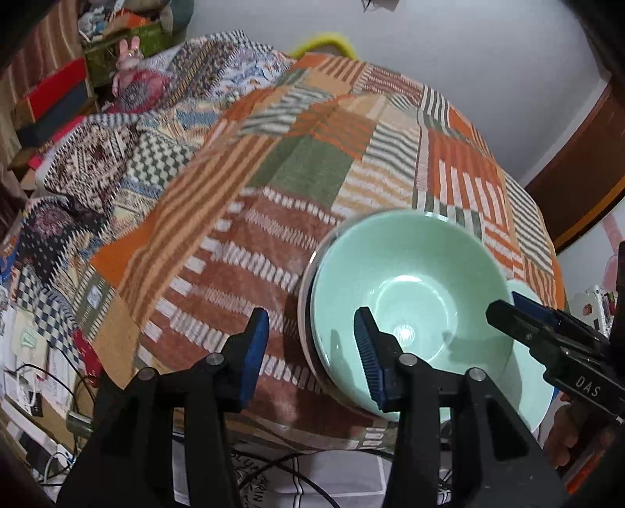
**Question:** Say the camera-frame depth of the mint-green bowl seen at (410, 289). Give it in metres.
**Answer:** ~0.173 metres

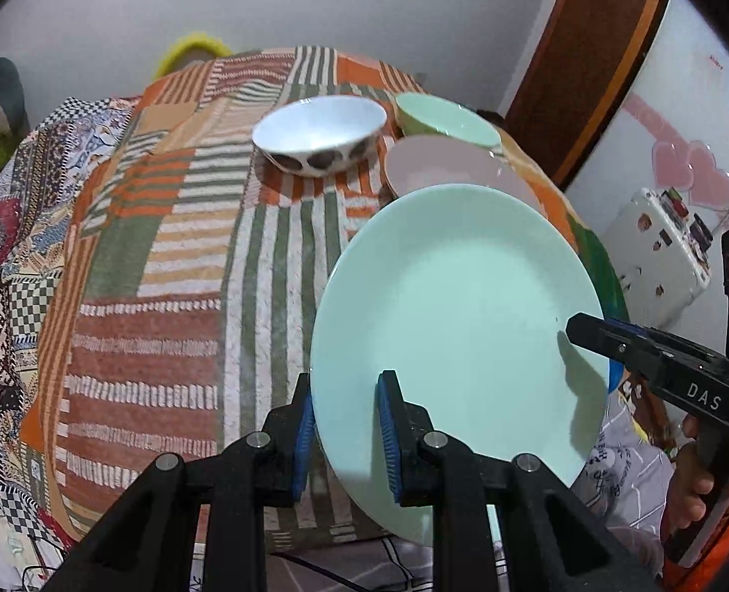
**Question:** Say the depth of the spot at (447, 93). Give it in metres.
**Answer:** ~1.707 metres

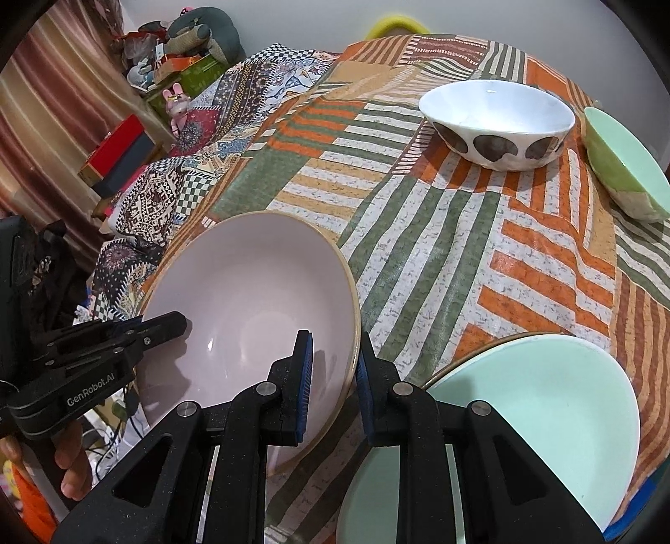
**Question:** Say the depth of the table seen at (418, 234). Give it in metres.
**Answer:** ~0.165 metres

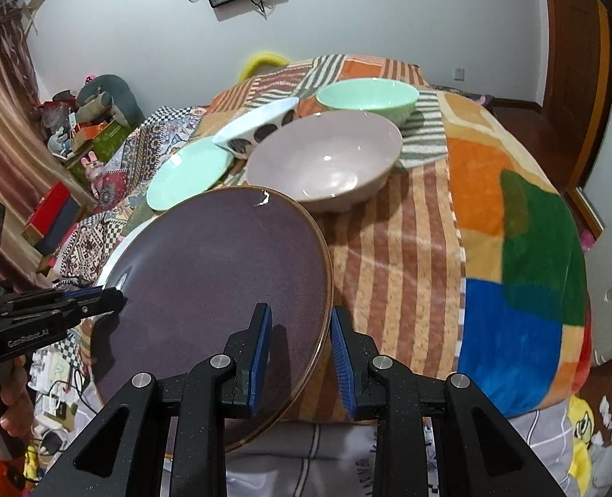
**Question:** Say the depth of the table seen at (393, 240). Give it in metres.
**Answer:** ~0.201 metres

